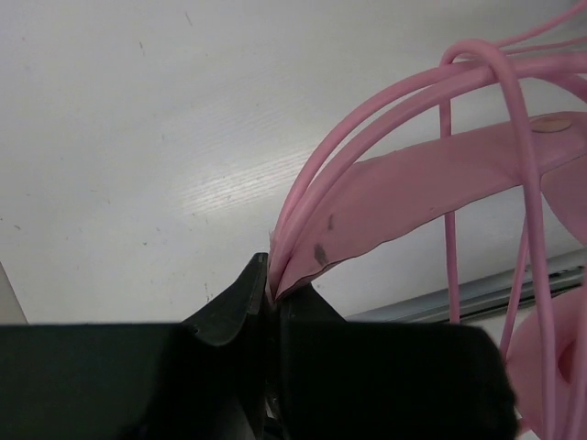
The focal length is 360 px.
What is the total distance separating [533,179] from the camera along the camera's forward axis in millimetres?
96

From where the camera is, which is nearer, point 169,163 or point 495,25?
point 495,25

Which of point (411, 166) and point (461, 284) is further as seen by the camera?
point (461, 284)

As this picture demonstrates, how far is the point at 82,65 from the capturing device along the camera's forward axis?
425mm

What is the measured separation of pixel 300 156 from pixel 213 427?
36.3cm

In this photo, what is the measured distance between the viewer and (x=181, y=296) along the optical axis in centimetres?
45.0

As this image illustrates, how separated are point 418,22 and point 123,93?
33.8cm

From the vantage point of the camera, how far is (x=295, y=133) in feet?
1.310

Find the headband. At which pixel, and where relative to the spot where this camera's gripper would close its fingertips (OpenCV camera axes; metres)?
(431, 188), offset (0.046, -0.027, -0.046)

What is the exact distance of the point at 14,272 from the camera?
0.481 metres

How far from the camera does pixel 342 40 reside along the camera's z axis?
378 mm

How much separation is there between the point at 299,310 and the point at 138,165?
404mm

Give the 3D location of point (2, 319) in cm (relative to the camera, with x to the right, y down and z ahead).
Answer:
(-38.2, 12.6, 46.7)

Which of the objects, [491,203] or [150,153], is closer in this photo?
[491,203]

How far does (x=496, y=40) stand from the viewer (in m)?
0.356

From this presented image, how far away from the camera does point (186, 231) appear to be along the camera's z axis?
0.436 m

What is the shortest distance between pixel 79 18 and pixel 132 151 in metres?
0.165

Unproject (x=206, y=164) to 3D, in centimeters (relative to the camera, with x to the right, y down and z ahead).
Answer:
(-10.1, -6.9, 42.0)
